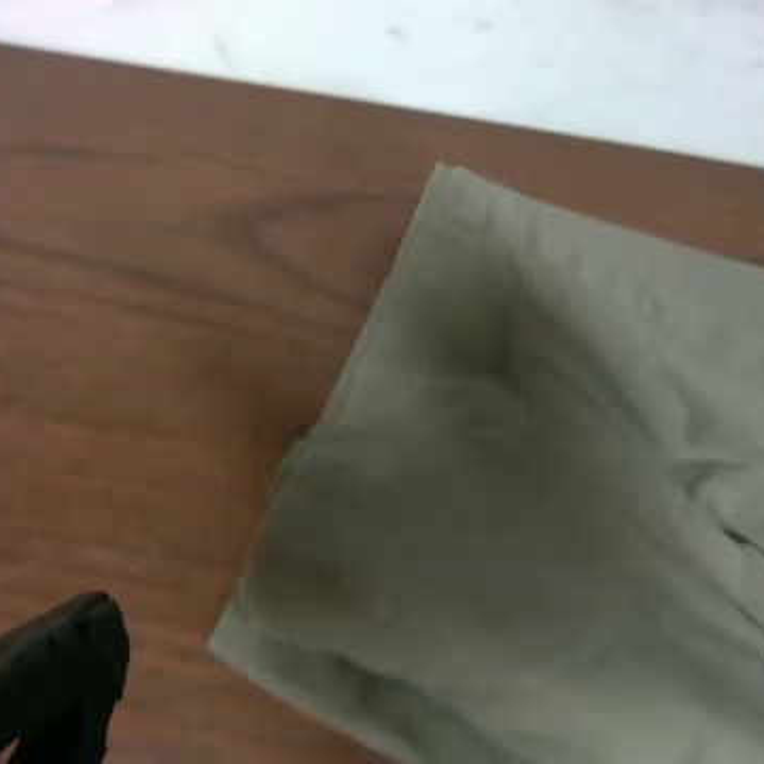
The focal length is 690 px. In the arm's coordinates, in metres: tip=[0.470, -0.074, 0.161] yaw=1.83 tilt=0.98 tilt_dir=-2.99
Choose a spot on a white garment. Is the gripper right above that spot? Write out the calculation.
White garment: pixel (644, 436)
Spot straight below the gripper: (376, 714)
Error right in the image ~ 0.110 m
Error up in the image ~ 0.115 m
Image right, in the arm's axes = (cos(yaw), sin(yaw)) = (cos(1.83), sin(1.83)) = (-0.256, 0.967)
Image up, in the arm's axes = (-sin(yaw), cos(yaw)) = (-0.967, -0.256)
Move = error right * image right + error up * image up = 0.110 * (-0.256, 0.967) + 0.115 * (-0.967, -0.256) = (-0.139, 0.077) m
New position = tip + move = (0.470, -0.074) + (-0.139, 0.077) = (0.331, 0.003) m
Length of the move = sqrt((-0.139)**2 + 0.077**2) = 0.159 m
Lined up (within 0.02 m)? 0.159 >= 0.02, so no
